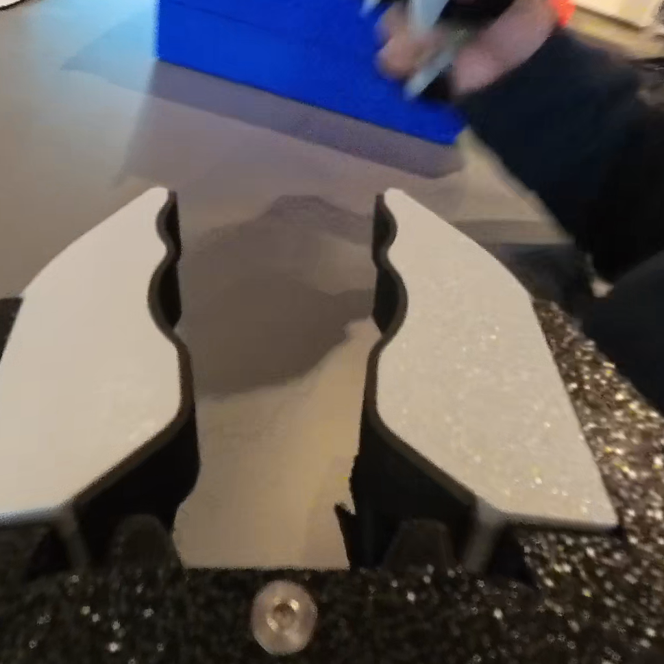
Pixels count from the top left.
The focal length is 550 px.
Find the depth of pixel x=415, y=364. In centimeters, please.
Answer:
8.4 cm
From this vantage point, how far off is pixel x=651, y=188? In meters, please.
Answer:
0.324 m
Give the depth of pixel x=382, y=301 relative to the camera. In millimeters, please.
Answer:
108 mm
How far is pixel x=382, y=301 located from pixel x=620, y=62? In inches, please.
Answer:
11.3 in
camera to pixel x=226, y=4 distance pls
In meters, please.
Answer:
0.377 m
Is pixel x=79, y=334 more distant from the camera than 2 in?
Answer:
yes
